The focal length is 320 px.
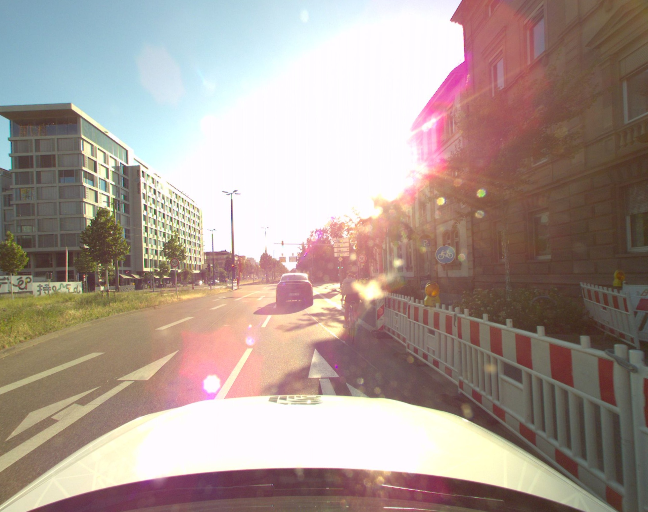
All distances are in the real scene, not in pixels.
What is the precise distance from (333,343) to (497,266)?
11772mm

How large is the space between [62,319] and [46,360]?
611cm

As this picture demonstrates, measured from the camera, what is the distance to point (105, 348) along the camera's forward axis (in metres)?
6.56

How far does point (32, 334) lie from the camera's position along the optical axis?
779 centimetres

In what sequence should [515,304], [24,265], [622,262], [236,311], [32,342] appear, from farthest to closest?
1. [24,265]
2. [236,311]
3. [622,262]
4. [515,304]
5. [32,342]

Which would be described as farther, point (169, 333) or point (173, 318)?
point (173, 318)

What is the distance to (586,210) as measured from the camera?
1131 centimetres

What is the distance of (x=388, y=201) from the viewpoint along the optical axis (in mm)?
20781

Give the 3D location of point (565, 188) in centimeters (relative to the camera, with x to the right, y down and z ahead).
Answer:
(822, -224, 1222)

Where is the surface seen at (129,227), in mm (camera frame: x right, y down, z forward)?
(-48279, -6914, 74974)

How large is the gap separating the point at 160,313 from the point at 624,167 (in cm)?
1669

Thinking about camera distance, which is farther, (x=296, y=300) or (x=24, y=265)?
(x=24, y=265)

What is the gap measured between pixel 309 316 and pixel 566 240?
9.31m

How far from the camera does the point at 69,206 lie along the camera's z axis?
5790 centimetres

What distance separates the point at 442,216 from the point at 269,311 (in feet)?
43.9

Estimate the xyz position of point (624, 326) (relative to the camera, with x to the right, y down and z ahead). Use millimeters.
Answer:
(5984, 1432, 7089)

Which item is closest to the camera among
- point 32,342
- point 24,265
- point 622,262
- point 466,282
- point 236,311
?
point 32,342

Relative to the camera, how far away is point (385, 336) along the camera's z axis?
798 centimetres

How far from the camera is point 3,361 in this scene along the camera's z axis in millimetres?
5364

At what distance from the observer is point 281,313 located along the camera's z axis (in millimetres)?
13197

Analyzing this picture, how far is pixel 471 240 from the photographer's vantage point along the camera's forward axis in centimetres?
1818

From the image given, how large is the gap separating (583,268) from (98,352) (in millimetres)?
14111

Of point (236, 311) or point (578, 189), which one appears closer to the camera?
point (578, 189)
